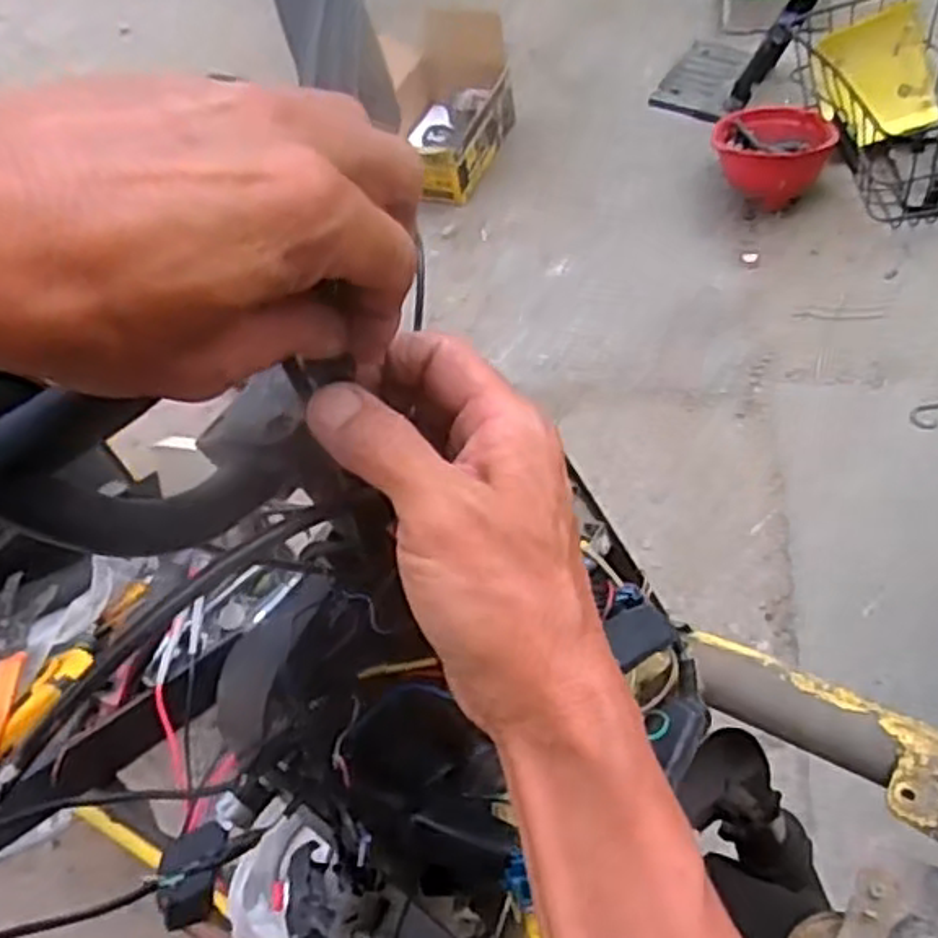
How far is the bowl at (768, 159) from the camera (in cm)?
171.1
